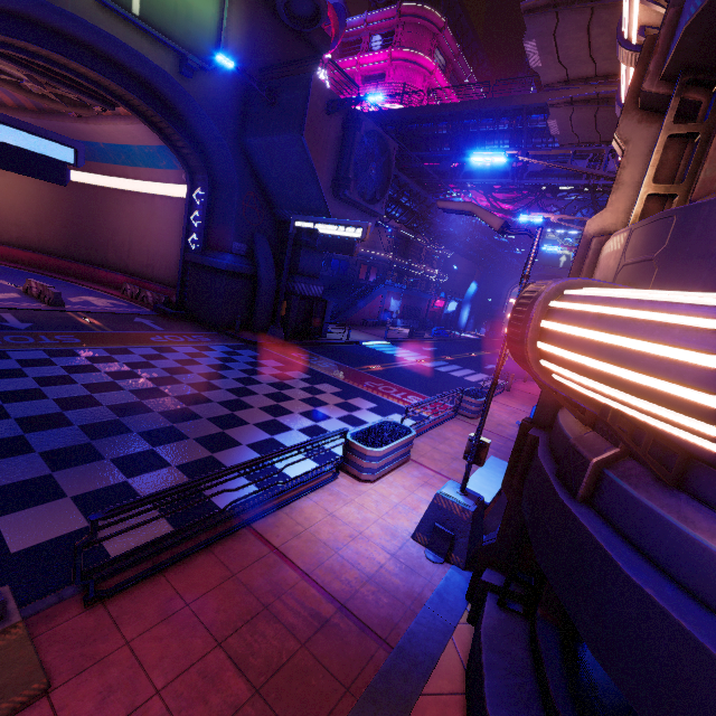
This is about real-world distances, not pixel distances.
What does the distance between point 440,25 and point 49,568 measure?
195ft

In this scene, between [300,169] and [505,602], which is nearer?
[505,602]

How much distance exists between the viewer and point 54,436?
7.85 meters

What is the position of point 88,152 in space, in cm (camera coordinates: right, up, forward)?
(-2040, 1556, 2714)

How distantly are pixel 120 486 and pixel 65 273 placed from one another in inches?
1269

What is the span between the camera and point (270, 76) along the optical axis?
20328 mm

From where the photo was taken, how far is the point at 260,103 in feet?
62.0

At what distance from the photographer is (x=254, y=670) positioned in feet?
13.2

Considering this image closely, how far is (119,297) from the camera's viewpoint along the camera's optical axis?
25.8 m

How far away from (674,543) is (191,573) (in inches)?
216

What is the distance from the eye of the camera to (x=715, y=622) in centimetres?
200

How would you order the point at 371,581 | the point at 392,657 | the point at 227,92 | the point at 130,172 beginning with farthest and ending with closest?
the point at 130,172 → the point at 227,92 → the point at 371,581 → the point at 392,657

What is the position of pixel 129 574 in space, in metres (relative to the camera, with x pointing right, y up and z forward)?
(-3.09, -2.93, 4.84)

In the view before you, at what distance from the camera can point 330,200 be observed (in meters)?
19.9

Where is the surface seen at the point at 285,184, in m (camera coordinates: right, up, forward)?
(-4.13, 9.95, 20.48)

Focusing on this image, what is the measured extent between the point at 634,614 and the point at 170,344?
18.2 meters

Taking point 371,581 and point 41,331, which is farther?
point 41,331

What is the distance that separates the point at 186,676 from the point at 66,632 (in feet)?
4.82

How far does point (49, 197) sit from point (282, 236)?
881 inches

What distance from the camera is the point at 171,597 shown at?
4645 mm

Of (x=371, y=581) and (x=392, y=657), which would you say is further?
(x=371, y=581)

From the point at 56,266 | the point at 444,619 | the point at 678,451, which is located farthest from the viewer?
the point at 56,266

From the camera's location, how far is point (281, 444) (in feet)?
31.6
